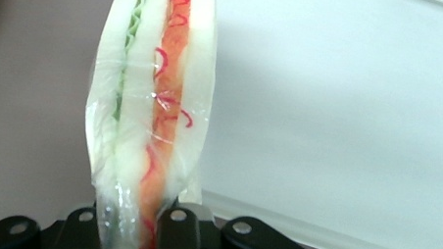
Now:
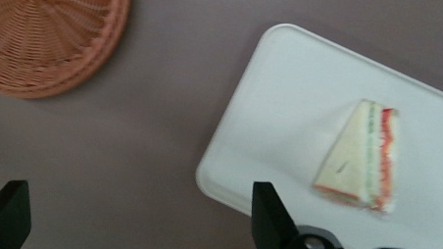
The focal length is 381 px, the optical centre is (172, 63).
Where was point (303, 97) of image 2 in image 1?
[257, 37]
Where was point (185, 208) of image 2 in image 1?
hidden
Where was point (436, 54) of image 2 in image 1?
out of view
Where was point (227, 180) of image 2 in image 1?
hidden
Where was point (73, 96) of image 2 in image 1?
out of view
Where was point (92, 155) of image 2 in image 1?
out of view
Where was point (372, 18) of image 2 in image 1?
out of view
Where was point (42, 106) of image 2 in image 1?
out of view
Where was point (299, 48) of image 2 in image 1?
out of view
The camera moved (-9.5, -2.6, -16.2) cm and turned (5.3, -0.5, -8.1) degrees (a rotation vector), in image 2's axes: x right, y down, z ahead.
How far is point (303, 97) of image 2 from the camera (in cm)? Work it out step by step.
Same point in image 1: (257, 37)
Lens distortion: small
Corrected for the turn = (257, 37) rotated by (-5.3, 0.5, 8.1) degrees = (261, 85)
Parallax in x = 261 - 303 = -42 px
Pixels from centre = 261 - 172 = 89 px
Depth = (focal length * move right - pixels from centre * move ahead) / parallax = (381 * (-9.5) - 89 * (-16.2)) / (-42) = (-3619.5 - (-1441.8)) / (-42) = -2177.7 / (-42) = 51.8 cm
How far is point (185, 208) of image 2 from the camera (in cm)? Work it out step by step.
Same point in image 1: hidden, so can't triangulate
Depth ≈ 55.3 cm
